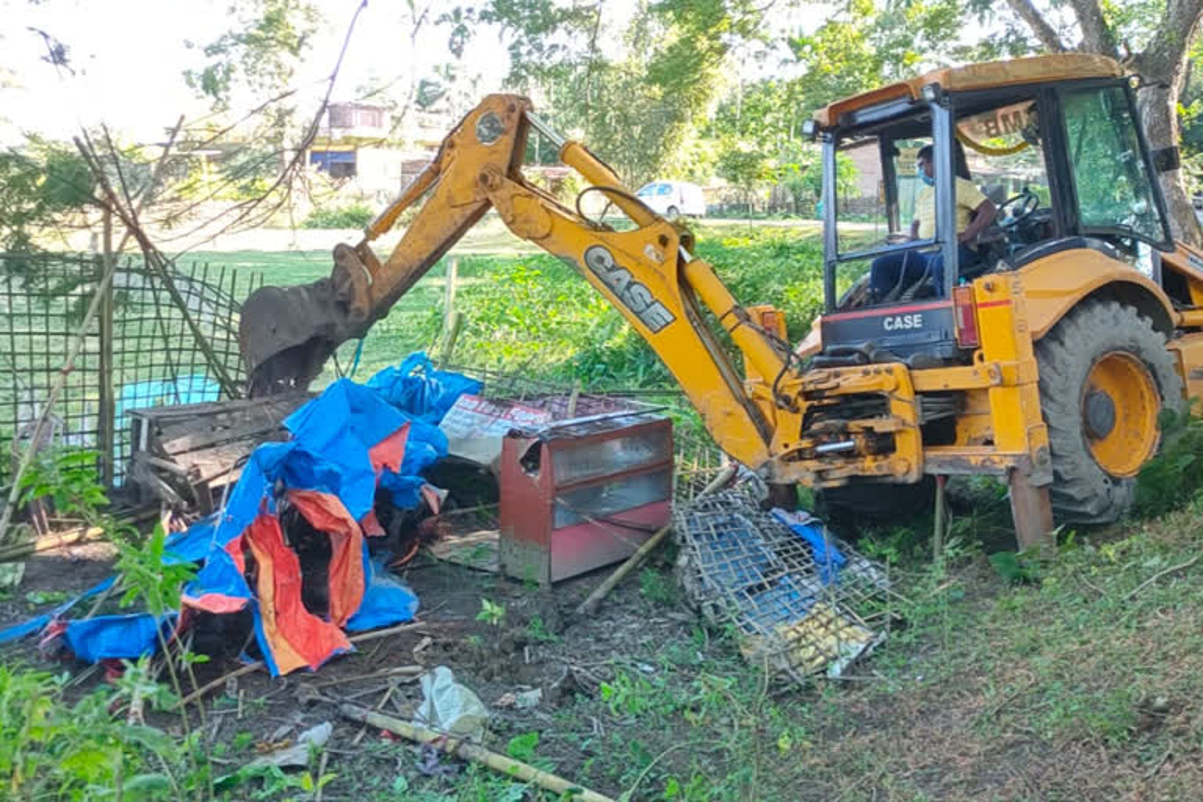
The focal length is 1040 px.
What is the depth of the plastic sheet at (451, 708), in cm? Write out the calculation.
Endpoints: (420, 697), (489, 713)
Real size ≈ 27.7 cm
Size in the image = sqrt((489 - 420)^2 + (713 - 697)^2) = 71 px
Depth = focal length * real size / size in the image = 1040 * 27.7 / 71 = 405.7 cm
